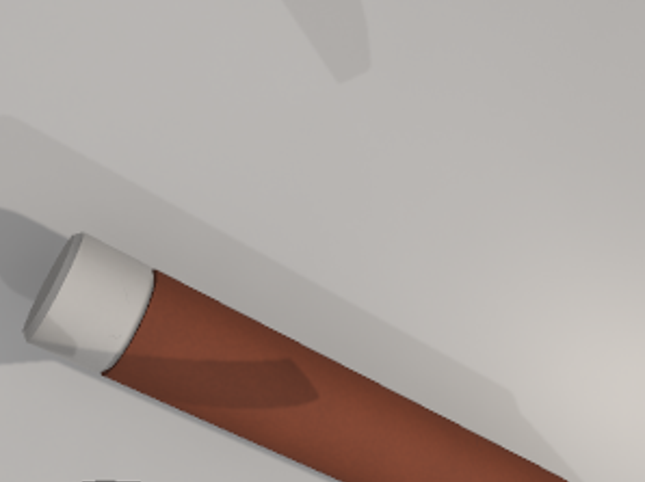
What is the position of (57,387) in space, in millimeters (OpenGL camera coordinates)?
(-42, -23, -110)

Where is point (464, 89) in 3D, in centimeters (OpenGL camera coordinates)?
(2.6, 2.8, -13.8)

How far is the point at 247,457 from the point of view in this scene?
0.124 m

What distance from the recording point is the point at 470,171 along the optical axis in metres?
0.140

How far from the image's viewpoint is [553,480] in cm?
13.4

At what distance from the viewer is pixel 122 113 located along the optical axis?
11.3cm

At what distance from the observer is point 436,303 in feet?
0.453

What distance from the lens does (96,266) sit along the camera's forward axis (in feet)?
0.318

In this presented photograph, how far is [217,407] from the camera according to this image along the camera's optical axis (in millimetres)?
105

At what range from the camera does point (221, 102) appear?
120 mm

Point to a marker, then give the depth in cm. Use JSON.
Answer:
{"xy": [306, 407], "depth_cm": 10.9}
